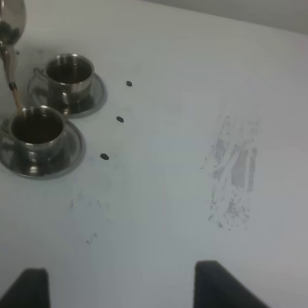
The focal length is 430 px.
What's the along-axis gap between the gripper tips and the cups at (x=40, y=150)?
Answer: 31.3 centimetres
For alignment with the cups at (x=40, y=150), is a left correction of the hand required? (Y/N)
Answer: Y
